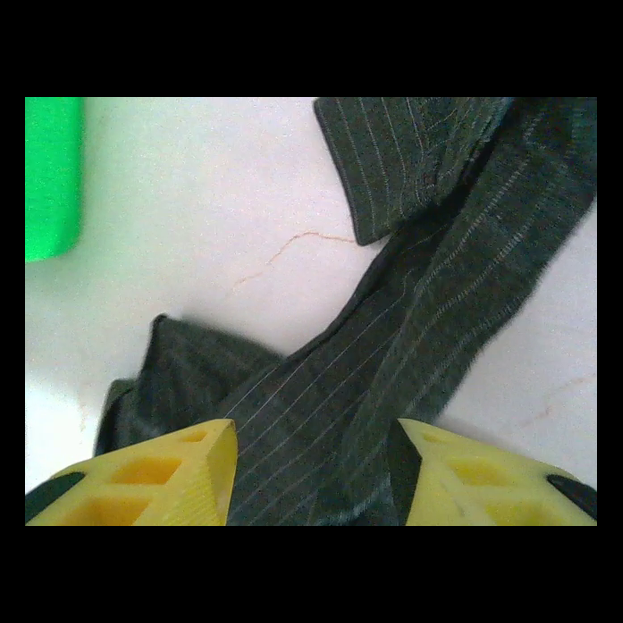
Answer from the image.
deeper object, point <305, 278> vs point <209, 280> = Point <209, 280>
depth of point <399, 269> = 18 cm
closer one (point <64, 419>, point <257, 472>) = Point <257, 472>
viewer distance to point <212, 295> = 25 cm
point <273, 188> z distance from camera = 22 cm
